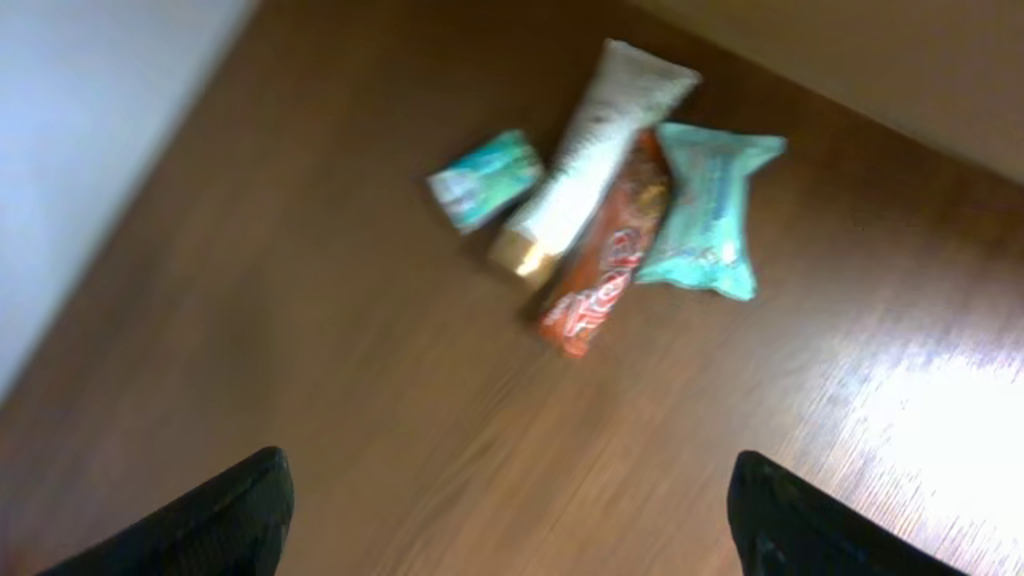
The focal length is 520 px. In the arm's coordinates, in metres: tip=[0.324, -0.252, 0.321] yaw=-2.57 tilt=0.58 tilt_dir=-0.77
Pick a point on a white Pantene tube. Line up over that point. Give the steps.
White Pantene tube: at (642, 85)
Where the gripper would land: (571, 384)
Gap right in the picture ≈ 0.060 m
Gap up in the picture ≈ 0.234 m
Picture right, in the arm's axes = (cos(yaw), sin(yaw)) = (cos(-2.57), sin(-2.57)) = (-0.841, -0.541)
Picture up, in the arm's axes = (-sin(yaw), cos(yaw)) = (0.541, -0.841)
Move = gap right × picture right + gap up × picture up = 0.060 × (-0.841, -0.541) + 0.234 × (0.541, -0.841) = (0.076, -0.229) m
New position = tip + move = (0.324, -0.252) + (0.076, -0.229) = (0.400, -0.481) m
Length of the move = √(0.076² + (-0.229)²) = 0.241 m
Lined up before moving (within 0.02 m)? 0.241 ≥ 0.02, so no
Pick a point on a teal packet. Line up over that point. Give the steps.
Teal packet: at (698, 261)
Where the gripper would land: (571, 384)
Gap right in the picture ≈ 0.096 m
Gap up in the picture ≈ 0.092 m
Picture right, in the arm's axes = (cos(yaw), sin(yaw)) = (cos(-2.57), sin(-2.57)) = (-0.841, -0.541)
Picture up, in the arm's axes = (-sin(yaw), cos(yaw)) = (0.541, -0.841)
Move = gap right × picture right + gap up × picture up = 0.096 × (-0.841, -0.541) + 0.092 × (0.541, -0.841) = (-0.031, -0.129) m
New position = tip + move = (0.324, -0.252) + (-0.031, -0.129) = (0.293, -0.381) m
Length of the move = √((-0.031)² + (-0.129)²) = 0.133 m
Lined up before moving (within 0.02 m)? 0.133 ≥ 0.02, so no
